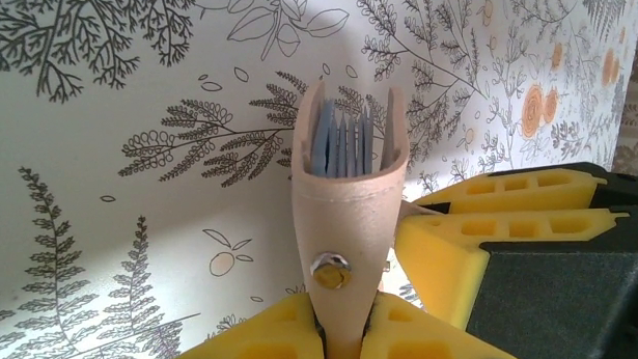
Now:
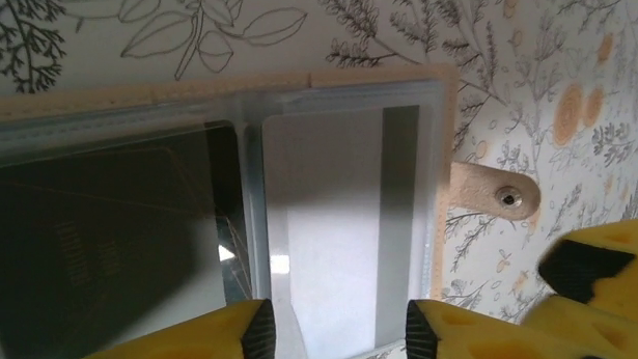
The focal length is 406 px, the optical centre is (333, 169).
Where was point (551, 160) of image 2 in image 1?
[521, 150]
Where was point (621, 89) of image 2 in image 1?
[571, 92]
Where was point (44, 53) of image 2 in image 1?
[179, 33]
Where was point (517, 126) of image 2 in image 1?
[495, 117]
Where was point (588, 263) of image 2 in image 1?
moved
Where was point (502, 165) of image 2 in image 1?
[485, 151]
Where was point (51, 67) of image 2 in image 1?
[182, 45]
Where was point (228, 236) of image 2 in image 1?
moved
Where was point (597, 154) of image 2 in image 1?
[555, 147]
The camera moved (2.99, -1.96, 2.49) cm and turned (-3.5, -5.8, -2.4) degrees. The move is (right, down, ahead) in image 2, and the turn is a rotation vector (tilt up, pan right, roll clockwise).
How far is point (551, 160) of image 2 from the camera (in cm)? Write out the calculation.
Match in image 1: (521, 150)
Lens distortion: small
With the camera's turn undone = (521, 150) rotated by (3.5, 5.8, 2.4) degrees = (576, 133)
Disparity in y = 133 − 160 = -27 px
Pixels from centre = 133 − 169 = -36 px
Depth = (focal length × move down − pixels from centre × move ahead) / disparity = (406 × (-1.96) − (-36) × 2.49) / (-27) = (-795.76 − (-89.64)) / (-27) = -706.12 / (-27) = 26.2 cm
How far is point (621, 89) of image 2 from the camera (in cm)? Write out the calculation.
Match in image 1: (571, 92)
Lens distortion: small
With the camera's turn undone = (571, 92) rotated by (3.5, 5.8, 2.4) degrees = (638, 71)
Disparity in y = 71 − 89 = -18 px
Pixels from centre = 71 − 169 = -98 px
Depth = (focal length × move down − pixels from centre × move ahead) / disparity = (406 × (-1.96) − (-98) × 2.49) / (-18) = (-795.76 − (-244.02)) / (-18) = -551.74 / (-18) = 30.7 cm
